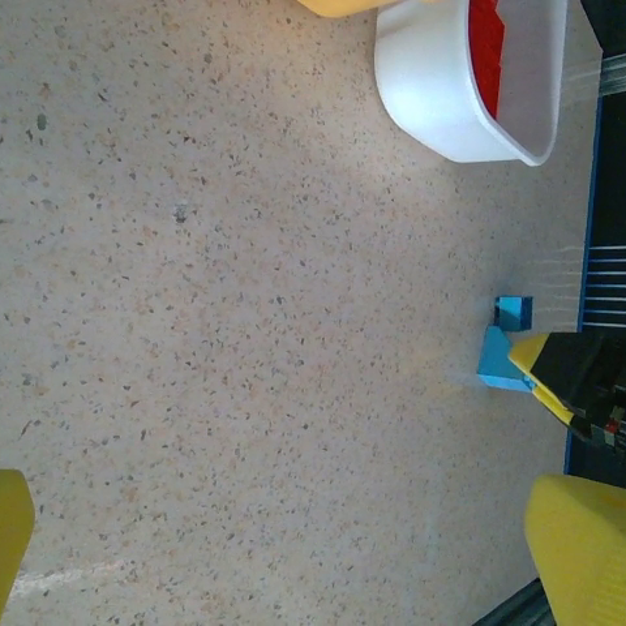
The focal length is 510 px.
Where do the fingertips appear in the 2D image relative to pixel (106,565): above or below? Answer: above
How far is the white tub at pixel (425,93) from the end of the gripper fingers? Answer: 267 mm
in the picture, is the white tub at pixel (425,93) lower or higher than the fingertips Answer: higher
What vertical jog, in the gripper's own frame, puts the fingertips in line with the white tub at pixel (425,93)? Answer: 53 mm up
